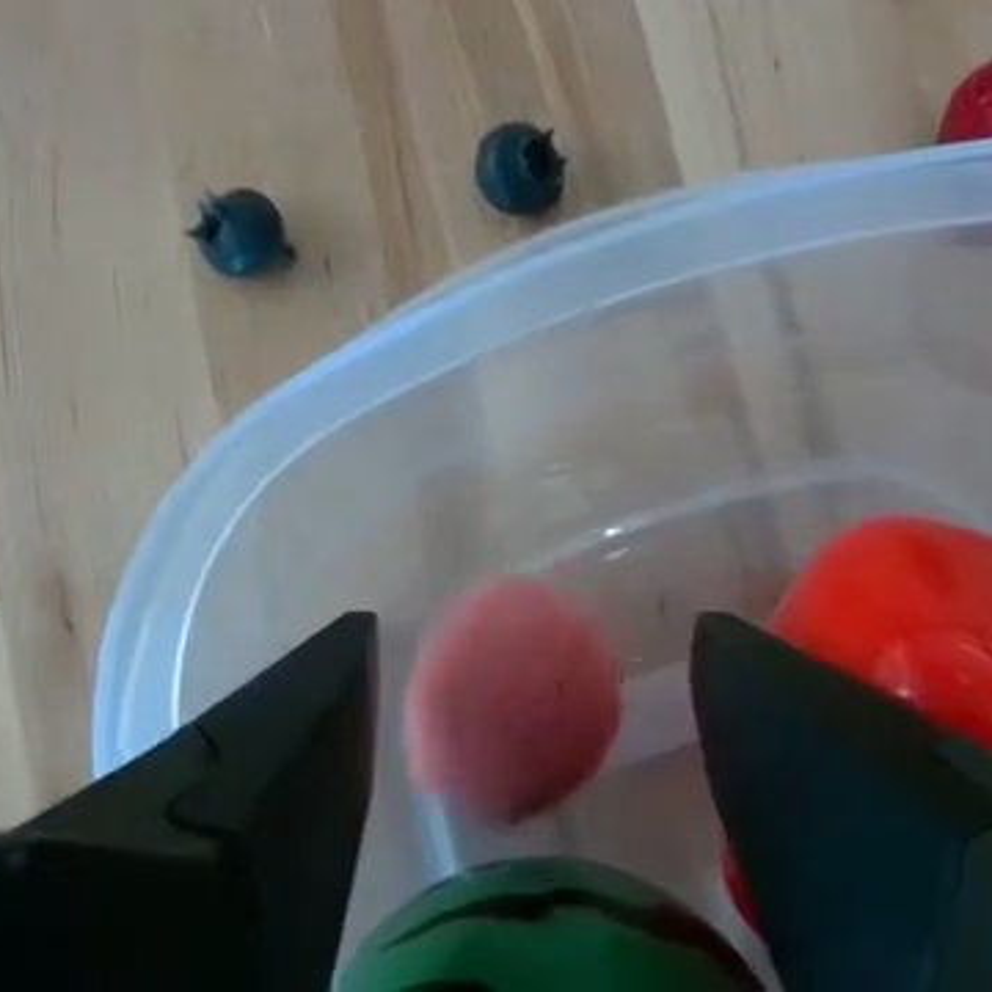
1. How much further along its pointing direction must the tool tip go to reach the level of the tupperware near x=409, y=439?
4.4 cm
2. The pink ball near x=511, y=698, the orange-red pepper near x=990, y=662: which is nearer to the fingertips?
the pink ball
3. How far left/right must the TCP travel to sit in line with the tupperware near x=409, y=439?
2.1 cm left
